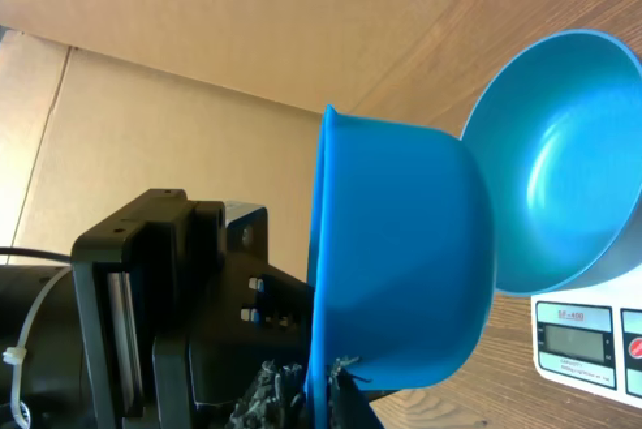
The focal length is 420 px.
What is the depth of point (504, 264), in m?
0.33
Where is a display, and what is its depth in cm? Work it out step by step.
Position in the image: (578, 343)
Endpoints: (546, 339), (603, 347)
Size in pixels = √((603 - 546)² + (347 - 339)²) = 58 px
Actual size ≈ 4.4 cm
Distance = focal length · actual size / size in pixels = 420 · 4.4 / 58 = 31.9 cm
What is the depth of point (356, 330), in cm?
9.3
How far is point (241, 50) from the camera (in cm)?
75.0
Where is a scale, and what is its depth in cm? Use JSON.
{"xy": [633, 334], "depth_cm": 26.7}
